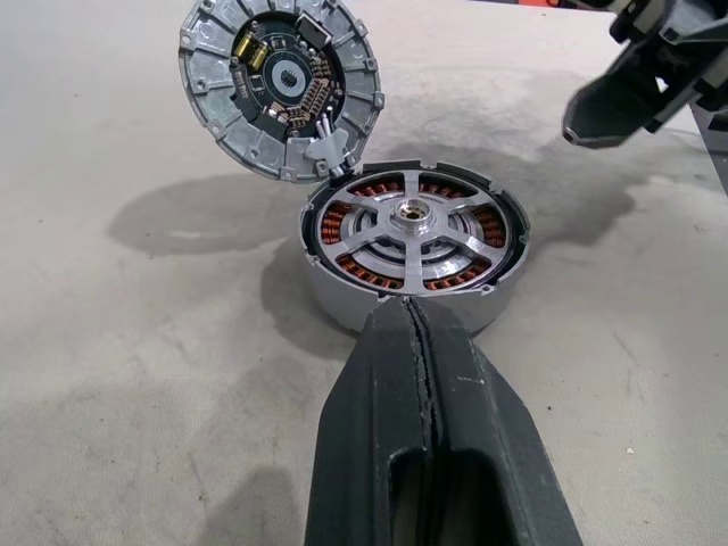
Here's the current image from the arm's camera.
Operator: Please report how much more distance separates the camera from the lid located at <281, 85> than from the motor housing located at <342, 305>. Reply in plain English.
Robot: By about 0.029 meters.
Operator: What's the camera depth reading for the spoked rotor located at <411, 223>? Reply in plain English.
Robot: It's about 0.182 meters away.
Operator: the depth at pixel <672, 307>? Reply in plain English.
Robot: It's about 0.191 meters away.
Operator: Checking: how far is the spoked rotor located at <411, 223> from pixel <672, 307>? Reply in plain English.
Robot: 0.121 meters or so.
